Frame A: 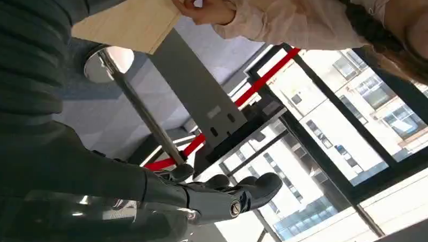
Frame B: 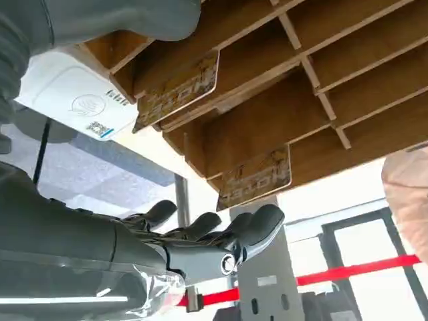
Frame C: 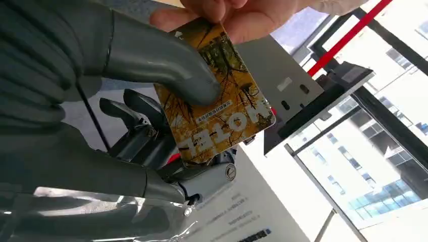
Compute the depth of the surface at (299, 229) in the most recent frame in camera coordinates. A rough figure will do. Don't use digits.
Two hundred seventy-seven centimetres

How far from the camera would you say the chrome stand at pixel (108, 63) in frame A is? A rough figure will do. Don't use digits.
One hundred fifty centimetres

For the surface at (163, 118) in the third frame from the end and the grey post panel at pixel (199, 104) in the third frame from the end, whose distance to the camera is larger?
The surface at (163, 118) in the third frame from the end

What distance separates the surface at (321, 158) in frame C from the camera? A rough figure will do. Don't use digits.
Three hundred twenty-eight centimetres

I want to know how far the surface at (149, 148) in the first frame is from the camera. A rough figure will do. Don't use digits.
Three hundred twenty-six centimetres

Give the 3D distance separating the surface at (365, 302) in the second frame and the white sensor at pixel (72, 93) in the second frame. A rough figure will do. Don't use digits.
Three hundred thirty-three centimetres

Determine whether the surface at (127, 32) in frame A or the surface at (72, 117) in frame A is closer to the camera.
The surface at (127, 32) in frame A

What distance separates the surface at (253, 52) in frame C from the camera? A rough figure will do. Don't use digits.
One hundred one centimetres

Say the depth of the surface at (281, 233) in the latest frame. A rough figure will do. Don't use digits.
Two hundred ninety-four centimetres

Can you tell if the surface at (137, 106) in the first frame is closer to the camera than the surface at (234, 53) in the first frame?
Yes

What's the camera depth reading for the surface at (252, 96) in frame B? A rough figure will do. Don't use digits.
Twenty-three centimetres

